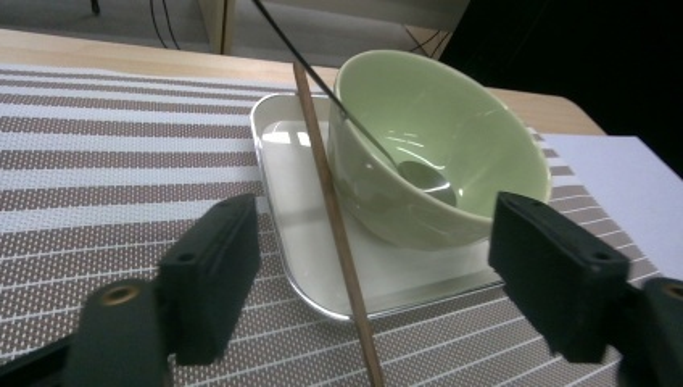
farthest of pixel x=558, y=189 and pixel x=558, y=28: Pixel x=558, y=28
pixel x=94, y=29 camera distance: 48.8in
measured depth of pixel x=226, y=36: 53.1in
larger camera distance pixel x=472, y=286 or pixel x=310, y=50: Pixel x=310, y=50
